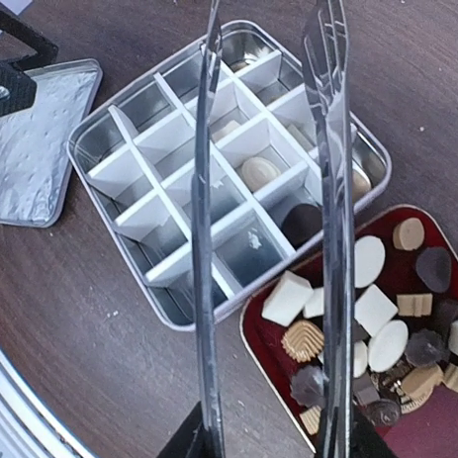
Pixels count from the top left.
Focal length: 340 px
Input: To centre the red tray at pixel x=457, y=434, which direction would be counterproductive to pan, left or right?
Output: Left
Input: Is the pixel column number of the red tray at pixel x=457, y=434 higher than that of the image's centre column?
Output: Yes
